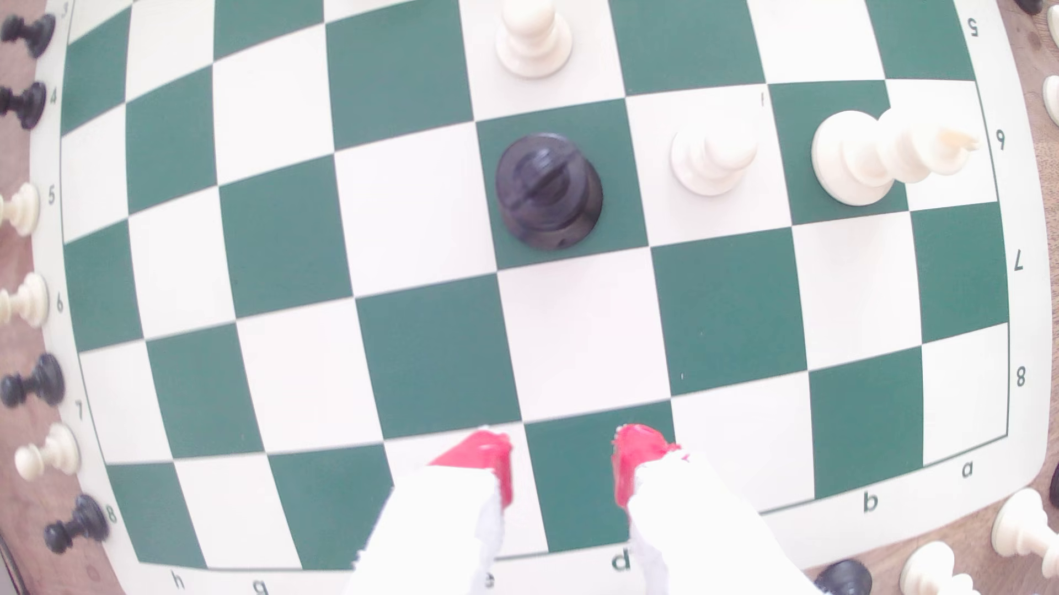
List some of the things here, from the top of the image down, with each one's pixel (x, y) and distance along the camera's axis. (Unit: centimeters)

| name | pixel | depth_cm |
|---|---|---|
| white chess pawn | [534, 41] | 13.6 |
| white chess pawn | [857, 157] | 14.3 |
| white chess pawn | [711, 162] | 14.7 |
| black chess pawn | [550, 196] | 12.0 |
| green and white chessboard | [280, 266] | 16.5 |
| white chess pawn | [30, 301] | 16.1 |
| black chess pawn | [46, 379] | 16.4 |
| white chess pawn | [59, 450] | 16.6 |
| black chess pawn | [88, 520] | 16.6 |
| white chess pawn | [1020, 527] | 15.6 |

